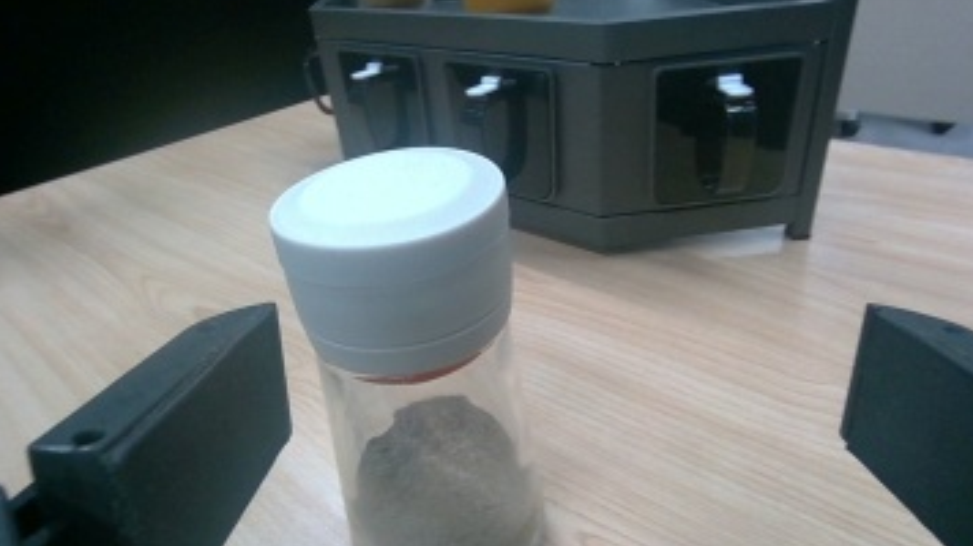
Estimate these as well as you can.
Q1. Find the true width of the white lid at pixel (x=389, y=225). (Unit: millimetres) Roughly is fine.
A1. 54 millimetres

Q2. How far is the white lid at pixel (x=389, y=225) from me, looking through this camera, in millimetres? Roughly is fine.
A2. 136 millimetres

